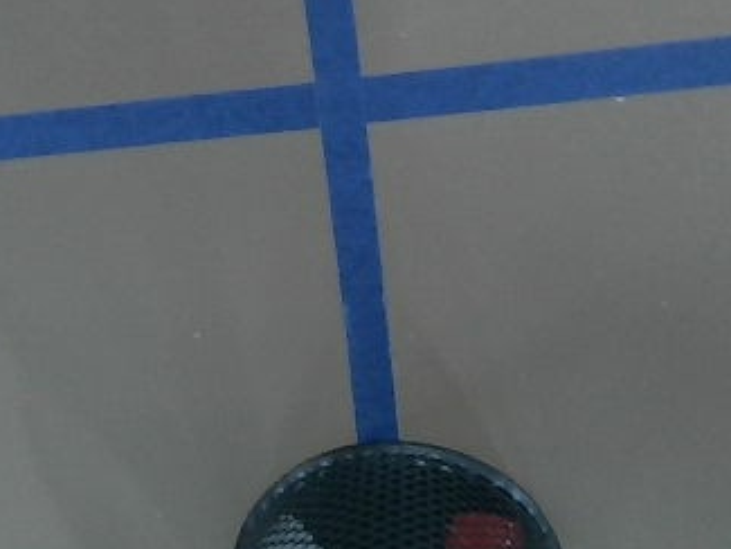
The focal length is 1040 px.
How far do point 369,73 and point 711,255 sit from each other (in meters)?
0.084

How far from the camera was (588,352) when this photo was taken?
9.36 inches

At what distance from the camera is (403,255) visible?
0.762ft

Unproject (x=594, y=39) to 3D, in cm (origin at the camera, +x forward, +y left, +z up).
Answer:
(21.5, -4.7, 4.8)

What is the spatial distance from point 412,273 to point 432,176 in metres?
0.023

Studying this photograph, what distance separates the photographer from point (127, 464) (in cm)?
25.3

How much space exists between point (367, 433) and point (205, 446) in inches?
1.56

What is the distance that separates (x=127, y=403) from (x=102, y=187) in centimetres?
5.4

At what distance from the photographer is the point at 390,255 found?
232 millimetres

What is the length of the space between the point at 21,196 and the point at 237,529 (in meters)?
0.097

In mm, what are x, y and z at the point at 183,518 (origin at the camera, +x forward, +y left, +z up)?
(258, 46, -61)

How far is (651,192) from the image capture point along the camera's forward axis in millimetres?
225

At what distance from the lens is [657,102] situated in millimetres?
218

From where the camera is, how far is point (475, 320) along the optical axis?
0.776 feet

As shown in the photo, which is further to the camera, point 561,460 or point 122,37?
point 561,460

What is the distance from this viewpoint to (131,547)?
261 millimetres

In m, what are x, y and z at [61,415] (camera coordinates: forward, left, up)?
(0.250, 0.074, -0.034)

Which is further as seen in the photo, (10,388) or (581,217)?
(10,388)

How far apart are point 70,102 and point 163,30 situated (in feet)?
0.087

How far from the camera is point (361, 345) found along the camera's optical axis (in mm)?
240
